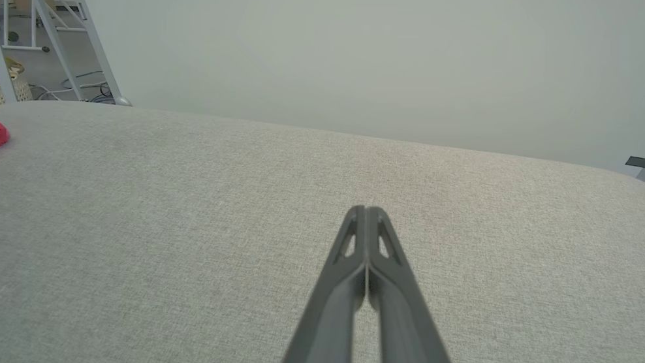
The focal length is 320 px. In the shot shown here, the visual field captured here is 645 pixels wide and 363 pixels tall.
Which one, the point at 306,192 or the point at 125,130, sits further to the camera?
the point at 125,130

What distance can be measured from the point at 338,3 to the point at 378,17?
72mm

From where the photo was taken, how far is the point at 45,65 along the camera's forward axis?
5.871ft

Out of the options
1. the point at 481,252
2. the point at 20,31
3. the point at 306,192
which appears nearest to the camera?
the point at 481,252

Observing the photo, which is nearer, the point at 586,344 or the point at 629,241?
the point at 586,344

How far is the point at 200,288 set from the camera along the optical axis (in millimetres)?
247

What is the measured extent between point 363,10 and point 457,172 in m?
0.338

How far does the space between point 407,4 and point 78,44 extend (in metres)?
2.297

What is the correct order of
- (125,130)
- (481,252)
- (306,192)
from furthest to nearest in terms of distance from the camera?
(125,130) > (306,192) > (481,252)

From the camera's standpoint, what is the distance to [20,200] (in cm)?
32.9

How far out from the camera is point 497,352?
7.98 inches

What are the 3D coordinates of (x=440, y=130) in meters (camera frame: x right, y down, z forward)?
(0.238, -0.103, 0.626)

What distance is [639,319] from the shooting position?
21.7cm

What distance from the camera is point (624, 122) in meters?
0.511

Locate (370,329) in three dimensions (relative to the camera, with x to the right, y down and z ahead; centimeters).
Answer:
(3.3, 10.2, 21.6)

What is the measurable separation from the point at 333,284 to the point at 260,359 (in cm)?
16.5

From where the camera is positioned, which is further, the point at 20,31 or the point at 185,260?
the point at 20,31

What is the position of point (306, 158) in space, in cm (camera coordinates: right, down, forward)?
(-1.8, -2.7, 39.0)

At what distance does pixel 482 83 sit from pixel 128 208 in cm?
56.0

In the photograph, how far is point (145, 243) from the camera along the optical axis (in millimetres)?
281

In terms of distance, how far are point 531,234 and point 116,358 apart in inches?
13.63

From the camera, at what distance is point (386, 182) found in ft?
1.145

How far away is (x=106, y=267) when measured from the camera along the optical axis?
0.866 ft
